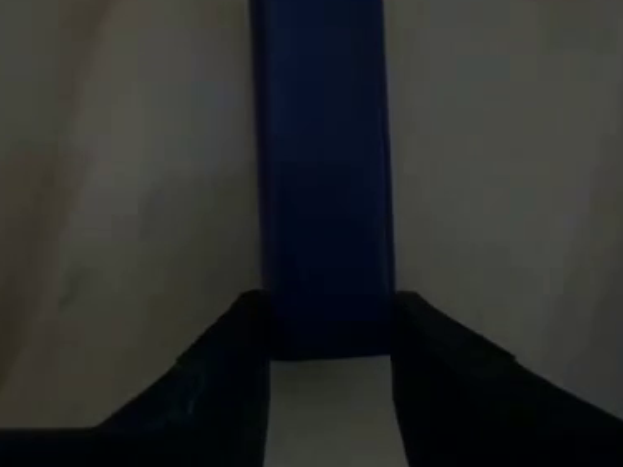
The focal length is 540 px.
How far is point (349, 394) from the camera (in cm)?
11.4
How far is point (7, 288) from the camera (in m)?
0.108
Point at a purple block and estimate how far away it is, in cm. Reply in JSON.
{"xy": [318, 138], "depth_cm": 10.2}
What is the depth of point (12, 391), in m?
0.108
